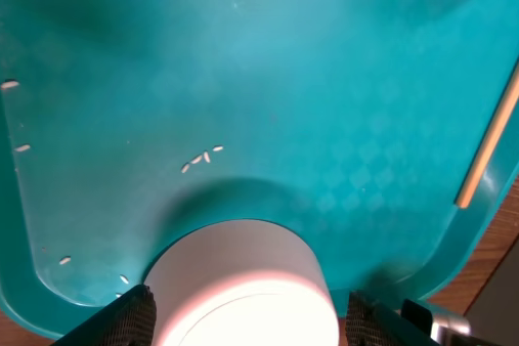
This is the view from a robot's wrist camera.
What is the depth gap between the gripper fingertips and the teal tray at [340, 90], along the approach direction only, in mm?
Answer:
103
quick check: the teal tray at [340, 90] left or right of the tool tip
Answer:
right
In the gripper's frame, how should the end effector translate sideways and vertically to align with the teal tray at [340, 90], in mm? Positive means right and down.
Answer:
46, -41
